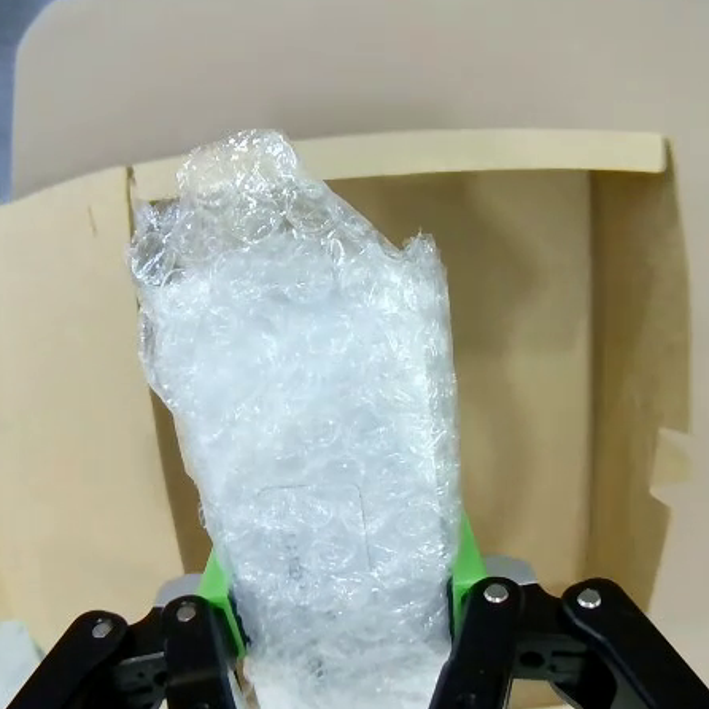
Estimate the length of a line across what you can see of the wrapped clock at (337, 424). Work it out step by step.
Actual span: about 5.3 cm
Endpoints: (180, 445), (456, 409)
Span in pixels = sqrt((456 - 180)^2 + (445 - 409)^2) = 278 px
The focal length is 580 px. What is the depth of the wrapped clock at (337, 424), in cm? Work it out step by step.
Distance = focal length * actual span / span in pixels = 580 * 5.3 / 278 = 11.1 cm
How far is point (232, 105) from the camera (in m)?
0.251
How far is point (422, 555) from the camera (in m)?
0.109
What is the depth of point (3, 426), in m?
0.234
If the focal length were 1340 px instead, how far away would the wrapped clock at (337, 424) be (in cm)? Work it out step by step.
Distance = focal length * actual span / span in pixels = 1340 * 5.3 / 278 = 25.5 cm
